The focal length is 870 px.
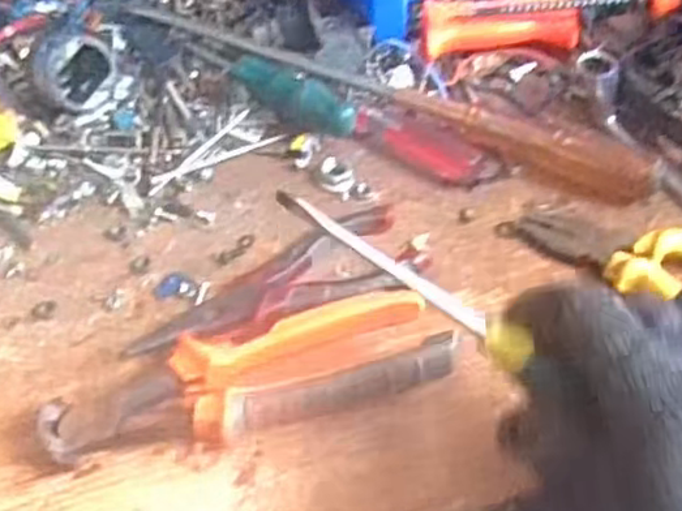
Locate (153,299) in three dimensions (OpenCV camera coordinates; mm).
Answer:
(-100, 23, 462)

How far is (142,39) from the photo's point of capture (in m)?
0.57

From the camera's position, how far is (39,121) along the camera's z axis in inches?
21.13

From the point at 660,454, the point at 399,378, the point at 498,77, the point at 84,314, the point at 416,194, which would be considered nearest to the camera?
the point at 660,454

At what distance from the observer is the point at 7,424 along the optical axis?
42.3cm

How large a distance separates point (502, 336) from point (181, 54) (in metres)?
0.32

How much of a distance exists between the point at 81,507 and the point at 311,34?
31.5 cm

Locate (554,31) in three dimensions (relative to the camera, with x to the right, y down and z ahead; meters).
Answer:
(0.137, -0.143, 0.558)

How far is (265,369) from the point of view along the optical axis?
1.414ft

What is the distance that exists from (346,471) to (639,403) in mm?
156

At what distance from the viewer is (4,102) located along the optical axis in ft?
1.76

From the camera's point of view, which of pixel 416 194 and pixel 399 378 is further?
pixel 416 194

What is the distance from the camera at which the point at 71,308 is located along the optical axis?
45.9cm

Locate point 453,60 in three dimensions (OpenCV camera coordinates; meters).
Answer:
(0.073, -0.128, 0.572)

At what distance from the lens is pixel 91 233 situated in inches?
19.28

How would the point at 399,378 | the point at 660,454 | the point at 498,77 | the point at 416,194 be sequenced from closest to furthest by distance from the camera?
1. the point at 660,454
2. the point at 399,378
3. the point at 416,194
4. the point at 498,77

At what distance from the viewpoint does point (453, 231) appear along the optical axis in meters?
0.49

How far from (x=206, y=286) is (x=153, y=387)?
71mm

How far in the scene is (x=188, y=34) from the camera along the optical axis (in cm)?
57.4

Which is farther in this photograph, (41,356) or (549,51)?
(549,51)

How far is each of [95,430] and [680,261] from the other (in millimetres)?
311

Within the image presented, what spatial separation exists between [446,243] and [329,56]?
15.9 cm

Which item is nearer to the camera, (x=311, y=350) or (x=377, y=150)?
(x=311, y=350)
